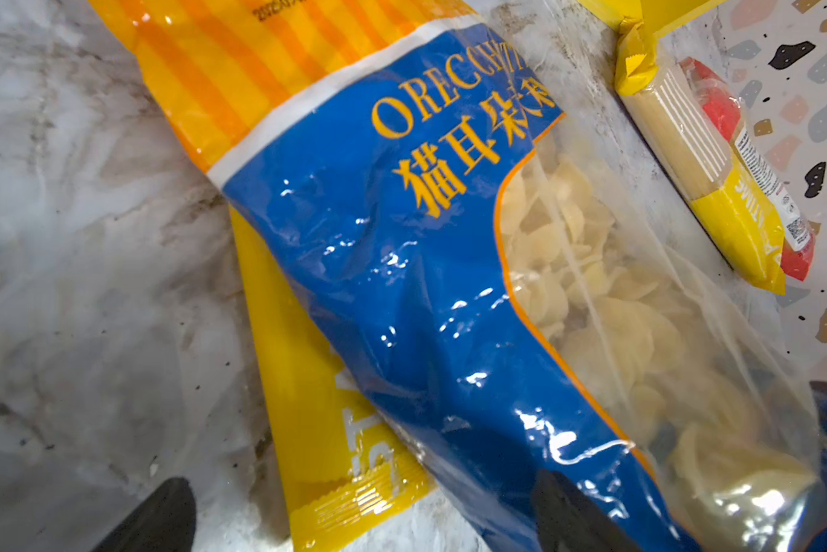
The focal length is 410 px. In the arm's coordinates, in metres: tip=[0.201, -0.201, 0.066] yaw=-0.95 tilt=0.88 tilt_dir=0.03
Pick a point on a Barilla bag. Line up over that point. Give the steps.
Barilla bag: at (538, 344)
Going straight down, the gripper lands at: (294, 473)
Gap right in the picture ≈ 0.037 m
Gap up in the picture ≈ 0.033 m
Picture right, in the arm's axes = (cos(yaw), sin(yaw)) = (cos(-0.95), sin(-0.95)) = (0.582, -0.813)
Picture up, in the arm's axes = (-sin(yaw), cos(yaw)) = (0.813, 0.582)
Move = gap right * picture right + gap up * picture up = 0.037 * (0.582, -0.813) + 0.033 * (0.813, 0.582) = (0.048, -0.011) m
New position = tip + move = (0.201, -0.201) + (0.048, -0.011) = (0.249, -0.212) m
Length of the move = sqrt(0.048^2 + (-0.011)^2) = 0.049 m
Lined up already (within 0.02 m)? 0.049 >= 0.02, so no
